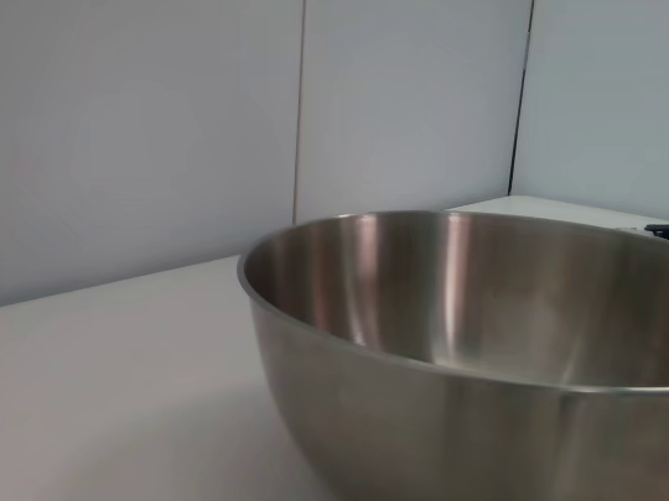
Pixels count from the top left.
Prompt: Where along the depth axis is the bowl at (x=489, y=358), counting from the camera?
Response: 402 millimetres.

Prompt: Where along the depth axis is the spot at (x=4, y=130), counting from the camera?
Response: 478 millimetres.

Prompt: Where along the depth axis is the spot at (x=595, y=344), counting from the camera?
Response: 377 millimetres.

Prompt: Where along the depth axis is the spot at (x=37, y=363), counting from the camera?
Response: 415 millimetres.

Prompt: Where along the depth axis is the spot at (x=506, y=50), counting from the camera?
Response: 894 millimetres.

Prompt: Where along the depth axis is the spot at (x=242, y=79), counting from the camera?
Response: 609 millimetres.

